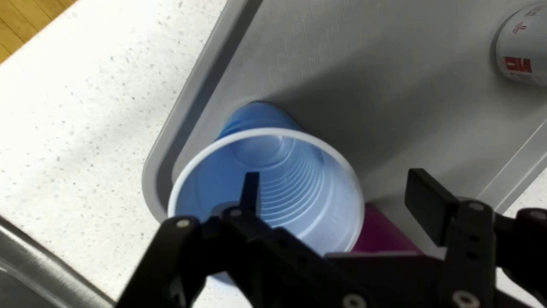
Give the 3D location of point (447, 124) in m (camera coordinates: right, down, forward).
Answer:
(0.149, -0.022, 0.271)

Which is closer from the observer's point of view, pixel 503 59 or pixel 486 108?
pixel 503 59

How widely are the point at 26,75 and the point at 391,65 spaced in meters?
0.275

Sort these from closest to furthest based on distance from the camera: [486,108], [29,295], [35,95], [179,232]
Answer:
[179,232], [35,95], [486,108], [29,295]

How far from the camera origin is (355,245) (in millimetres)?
240

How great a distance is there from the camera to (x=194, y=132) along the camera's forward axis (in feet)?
0.824

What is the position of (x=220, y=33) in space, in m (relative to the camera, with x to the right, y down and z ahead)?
(-0.038, -0.080, 0.213)

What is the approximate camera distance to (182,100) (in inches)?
8.94

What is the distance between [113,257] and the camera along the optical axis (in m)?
0.290

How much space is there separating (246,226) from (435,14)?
0.225m

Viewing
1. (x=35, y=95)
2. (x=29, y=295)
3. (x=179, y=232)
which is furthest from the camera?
(x=29, y=295)

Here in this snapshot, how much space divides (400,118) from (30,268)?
358 millimetres

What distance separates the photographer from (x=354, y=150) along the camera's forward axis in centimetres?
27.2

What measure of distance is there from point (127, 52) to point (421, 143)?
250 mm

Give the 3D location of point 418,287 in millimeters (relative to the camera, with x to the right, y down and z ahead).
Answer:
(37, 36, 82)

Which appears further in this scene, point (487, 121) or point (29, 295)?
point (29, 295)

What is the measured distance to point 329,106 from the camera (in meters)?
0.255

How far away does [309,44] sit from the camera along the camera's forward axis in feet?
0.774

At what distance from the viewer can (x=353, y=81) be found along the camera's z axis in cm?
24.9

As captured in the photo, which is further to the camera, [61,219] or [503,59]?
[61,219]

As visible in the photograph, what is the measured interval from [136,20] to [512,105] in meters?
0.313

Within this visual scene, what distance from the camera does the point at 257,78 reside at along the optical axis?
0.792 ft

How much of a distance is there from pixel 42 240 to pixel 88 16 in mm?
198
